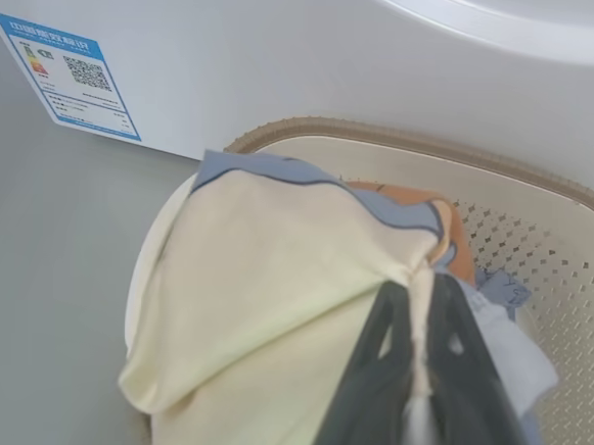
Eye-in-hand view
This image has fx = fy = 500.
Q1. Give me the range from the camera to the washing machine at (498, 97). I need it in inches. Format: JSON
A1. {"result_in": 10.7}

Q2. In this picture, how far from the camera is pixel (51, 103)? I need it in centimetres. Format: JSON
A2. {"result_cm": 42.4}

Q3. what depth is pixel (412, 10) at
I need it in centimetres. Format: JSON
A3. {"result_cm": 24.2}

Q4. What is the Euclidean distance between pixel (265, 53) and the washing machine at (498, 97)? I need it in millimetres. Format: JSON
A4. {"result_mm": 140}

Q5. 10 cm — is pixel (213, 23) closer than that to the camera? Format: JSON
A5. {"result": false}

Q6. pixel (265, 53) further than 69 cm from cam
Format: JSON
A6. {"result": false}

